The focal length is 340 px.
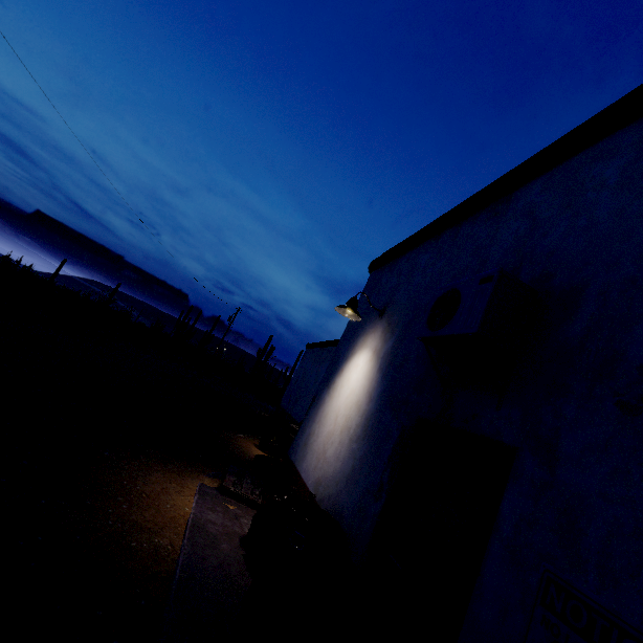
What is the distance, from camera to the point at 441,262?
435 centimetres

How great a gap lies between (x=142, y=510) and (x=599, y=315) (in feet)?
15.3

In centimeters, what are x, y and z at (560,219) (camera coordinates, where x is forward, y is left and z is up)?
(274, -195, 83)

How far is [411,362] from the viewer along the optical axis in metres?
3.81

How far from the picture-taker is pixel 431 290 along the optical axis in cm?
421

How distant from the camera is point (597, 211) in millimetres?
2436

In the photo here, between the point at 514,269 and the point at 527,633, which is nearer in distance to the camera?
the point at 527,633

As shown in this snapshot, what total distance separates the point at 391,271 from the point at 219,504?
4597mm

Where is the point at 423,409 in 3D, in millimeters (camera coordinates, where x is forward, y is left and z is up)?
(3172, -964, -832)

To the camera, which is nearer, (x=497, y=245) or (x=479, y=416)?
(x=479, y=416)

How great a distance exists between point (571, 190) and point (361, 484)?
3.32m

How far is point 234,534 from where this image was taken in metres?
4.21

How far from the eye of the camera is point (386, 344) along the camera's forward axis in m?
4.66

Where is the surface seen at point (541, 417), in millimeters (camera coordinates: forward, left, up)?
(2061, -1343, -583)

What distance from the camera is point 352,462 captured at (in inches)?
155

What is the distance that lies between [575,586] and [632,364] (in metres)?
1.09

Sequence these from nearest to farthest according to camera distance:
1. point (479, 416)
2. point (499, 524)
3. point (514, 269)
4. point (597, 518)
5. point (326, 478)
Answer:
1. point (597, 518)
2. point (499, 524)
3. point (479, 416)
4. point (514, 269)
5. point (326, 478)

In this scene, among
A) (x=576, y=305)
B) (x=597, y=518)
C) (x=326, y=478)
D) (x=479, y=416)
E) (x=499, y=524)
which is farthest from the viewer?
(x=326, y=478)

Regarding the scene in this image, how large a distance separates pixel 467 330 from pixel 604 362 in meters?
0.77

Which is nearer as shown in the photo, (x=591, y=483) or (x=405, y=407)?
(x=591, y=483)

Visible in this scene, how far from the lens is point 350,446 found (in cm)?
417

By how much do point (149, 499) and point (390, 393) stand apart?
3.21m

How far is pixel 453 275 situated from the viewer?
3.88 m
